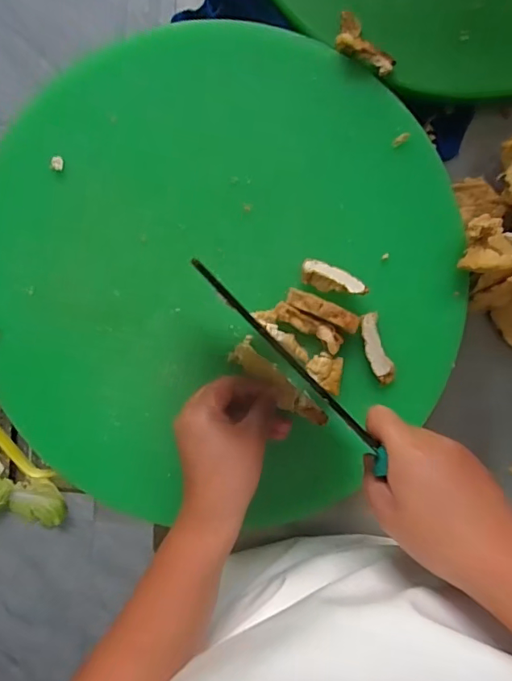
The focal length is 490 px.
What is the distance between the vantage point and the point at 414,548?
11.27 inches

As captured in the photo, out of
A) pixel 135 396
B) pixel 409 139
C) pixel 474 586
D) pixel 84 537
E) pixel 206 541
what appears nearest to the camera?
pixel 474 586

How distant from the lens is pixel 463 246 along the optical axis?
391 mm

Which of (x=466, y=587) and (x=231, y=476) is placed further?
(x=231, y=476)

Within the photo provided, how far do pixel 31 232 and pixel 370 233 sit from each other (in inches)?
10.95

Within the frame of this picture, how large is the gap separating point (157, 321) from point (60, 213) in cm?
12.0

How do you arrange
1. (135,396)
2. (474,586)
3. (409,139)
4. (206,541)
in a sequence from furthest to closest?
(135,396) > (409,139) > (206,541) > (474,586)

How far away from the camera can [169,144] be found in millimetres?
390

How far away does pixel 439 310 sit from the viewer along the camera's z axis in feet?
1.317

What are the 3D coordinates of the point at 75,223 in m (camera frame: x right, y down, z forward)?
(-0.150, -0.097, 0.406)

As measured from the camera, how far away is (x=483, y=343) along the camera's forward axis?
454 millimetres

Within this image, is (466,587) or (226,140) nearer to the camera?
(466,587)

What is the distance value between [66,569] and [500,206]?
143.0 cm

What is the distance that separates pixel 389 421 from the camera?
0.308m

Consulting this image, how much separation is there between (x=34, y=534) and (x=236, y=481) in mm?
1253

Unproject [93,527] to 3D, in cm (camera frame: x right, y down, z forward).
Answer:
(-45.7, 52.7, 135.2)

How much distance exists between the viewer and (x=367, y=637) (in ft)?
0.771

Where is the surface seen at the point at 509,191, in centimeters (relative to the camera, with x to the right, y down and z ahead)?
(20.7, -12.1, 40.4)

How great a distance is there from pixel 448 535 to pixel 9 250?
38.8 cm

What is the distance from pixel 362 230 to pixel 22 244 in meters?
0.280

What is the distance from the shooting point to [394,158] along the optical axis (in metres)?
0.385

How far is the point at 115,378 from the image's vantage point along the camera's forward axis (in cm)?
42.0

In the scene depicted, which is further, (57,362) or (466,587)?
(57,362)
